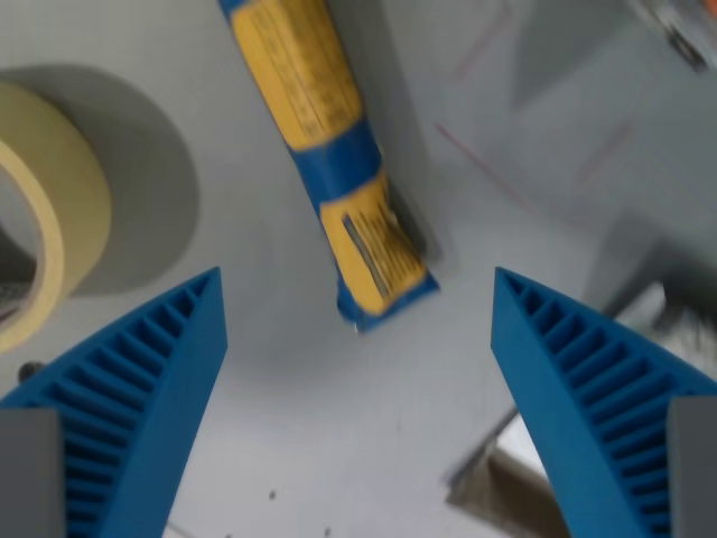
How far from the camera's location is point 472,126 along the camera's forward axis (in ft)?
0.88

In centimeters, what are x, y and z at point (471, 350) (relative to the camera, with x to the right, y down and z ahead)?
(4.9, 3.4, 30.6)

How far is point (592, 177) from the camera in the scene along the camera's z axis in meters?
0.28

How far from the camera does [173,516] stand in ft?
1.12

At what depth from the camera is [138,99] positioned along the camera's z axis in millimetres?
261

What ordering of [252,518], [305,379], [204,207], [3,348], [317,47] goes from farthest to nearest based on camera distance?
[252,518] → [305,379] → [204,207] → [3,348] → [317,47]

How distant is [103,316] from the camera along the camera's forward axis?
0.30 metres

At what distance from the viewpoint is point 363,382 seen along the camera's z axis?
312mm

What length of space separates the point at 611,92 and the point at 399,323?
12.7 centimetres

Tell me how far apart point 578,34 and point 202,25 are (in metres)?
0.14

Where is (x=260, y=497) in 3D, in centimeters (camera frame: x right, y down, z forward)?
(-5.0, 11.0, 33.8)

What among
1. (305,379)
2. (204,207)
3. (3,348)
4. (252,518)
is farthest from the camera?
(252,518)

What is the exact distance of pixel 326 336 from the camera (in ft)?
0.99

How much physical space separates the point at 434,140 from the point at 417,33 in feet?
0.13

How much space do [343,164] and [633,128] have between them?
11.8 cm

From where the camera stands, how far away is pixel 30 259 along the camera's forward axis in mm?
287

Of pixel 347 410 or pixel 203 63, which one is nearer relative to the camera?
pixel 203 63

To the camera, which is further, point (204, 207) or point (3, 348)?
point (204, 207)

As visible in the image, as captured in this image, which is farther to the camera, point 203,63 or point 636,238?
point 636,238

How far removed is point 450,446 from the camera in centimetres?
32.7

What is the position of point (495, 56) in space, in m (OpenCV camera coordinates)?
(0.050, -0.083, 0.256)

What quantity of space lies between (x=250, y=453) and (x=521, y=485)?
0.433 feet

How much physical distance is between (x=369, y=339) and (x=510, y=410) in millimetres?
77
